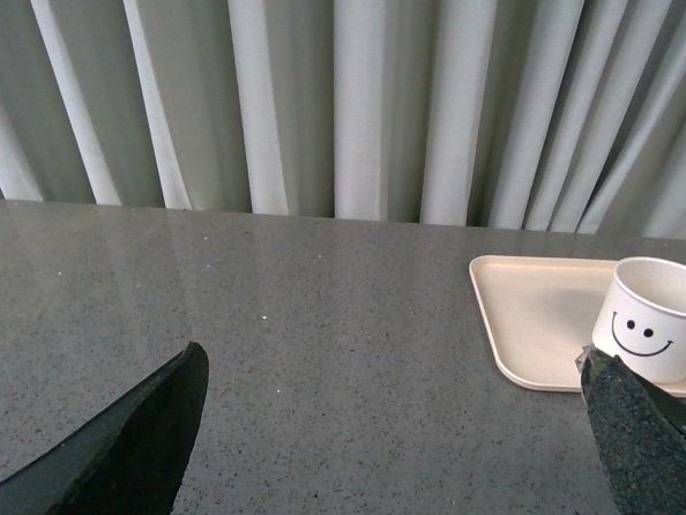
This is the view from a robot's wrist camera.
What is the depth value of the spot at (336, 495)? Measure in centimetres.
32.4 centimeters.
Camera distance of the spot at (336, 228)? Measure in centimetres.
68.9 centimeters.
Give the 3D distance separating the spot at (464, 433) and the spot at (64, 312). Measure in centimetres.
43.6 centimeters.
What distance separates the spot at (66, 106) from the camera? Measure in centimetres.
65.6 centimeters.
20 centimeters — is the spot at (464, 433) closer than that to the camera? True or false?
False.
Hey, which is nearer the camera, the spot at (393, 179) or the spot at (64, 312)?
The spot at (64, 312).
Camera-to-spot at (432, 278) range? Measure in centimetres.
57.0 centimeters.
